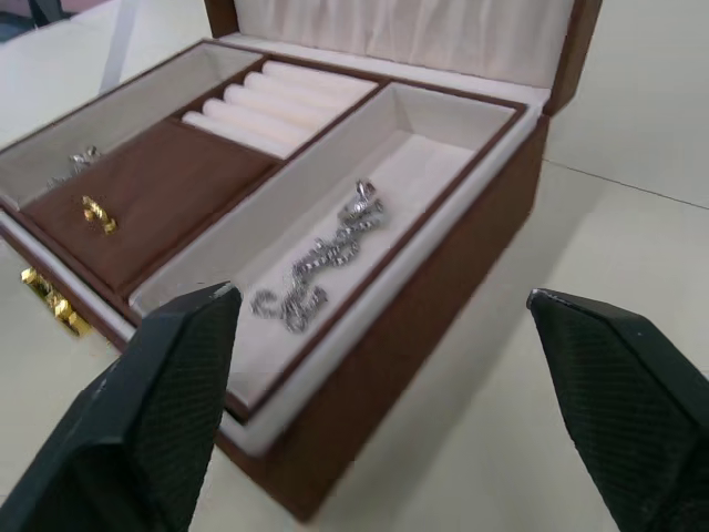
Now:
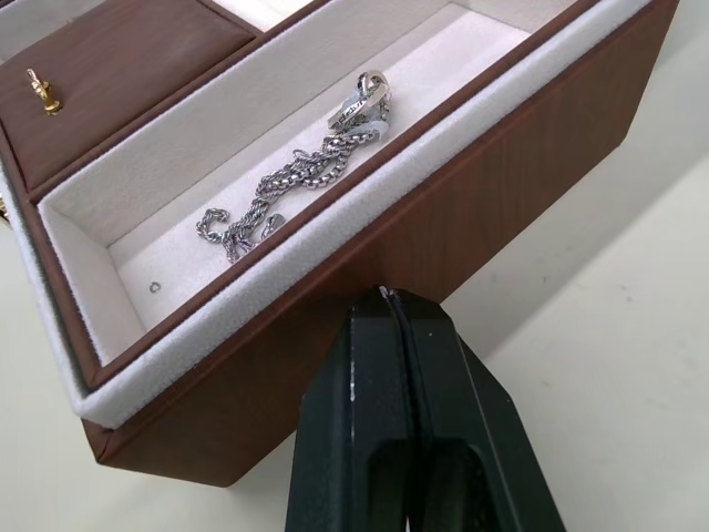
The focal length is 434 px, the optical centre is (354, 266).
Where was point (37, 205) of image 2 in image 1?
[128, 301]
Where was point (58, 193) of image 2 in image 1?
[144, 289]
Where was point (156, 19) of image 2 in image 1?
[186, 155]
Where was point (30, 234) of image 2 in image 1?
[131, 323]
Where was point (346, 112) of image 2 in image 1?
[342, 210]
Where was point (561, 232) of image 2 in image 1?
[507, 274]
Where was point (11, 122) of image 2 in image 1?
[68, 242]
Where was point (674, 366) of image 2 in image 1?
hidden
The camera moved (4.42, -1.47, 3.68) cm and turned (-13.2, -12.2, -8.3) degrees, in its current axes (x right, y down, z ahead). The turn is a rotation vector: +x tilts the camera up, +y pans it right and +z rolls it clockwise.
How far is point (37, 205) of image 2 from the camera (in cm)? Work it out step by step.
Same point in image 1: (128, 301)
Lens distortion: small
With the camera's turn undone = (128, 301) rotated by (13.2, 12.2, 8.3) degrees = (237, 177)
Parallax in x = 237 - 37 = 200 px
Pixels from centre = 237 - 354 = -117 px
Depth = (focal length * move right - pixels from centre * move ahead) / parallax = (434 * 4.42 - (-117) * 3.68) / 200 = (1918.28 - (-430.56)) / 200 = 2348.84 / 200 = 11.7 cm
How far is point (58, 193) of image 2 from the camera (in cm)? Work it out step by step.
Same point in image 1: (144, 289)
Lens distortion: small
With the camera's turn undone = (144, 289) rotated by (13.2, 12.2, 8.3) degrees = (252, 167)
Parallax in x = 252 - 58 = 194 px
Pixels from centre = 252 - 354 = -102 px
Depth = (focal length * move right - pixels from centre * move ahead) / parallax = (434 * 4.42 - (-102) * 3.68) / 194 = (1918.28 - (-375.36)) / 194 = 2293.64 / 194 = 11.8 cm
